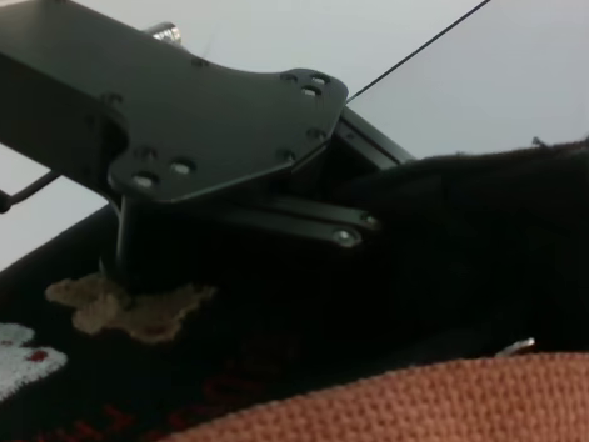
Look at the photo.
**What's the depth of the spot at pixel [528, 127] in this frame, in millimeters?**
Looks like 822 millimeters.

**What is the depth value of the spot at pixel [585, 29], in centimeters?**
Its depth is about 86.9 centimeters.

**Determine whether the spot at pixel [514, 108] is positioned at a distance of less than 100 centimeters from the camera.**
yep

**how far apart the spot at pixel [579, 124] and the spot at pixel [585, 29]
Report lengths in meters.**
I'd say 0.122 meters.

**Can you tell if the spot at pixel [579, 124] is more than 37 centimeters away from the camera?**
yep

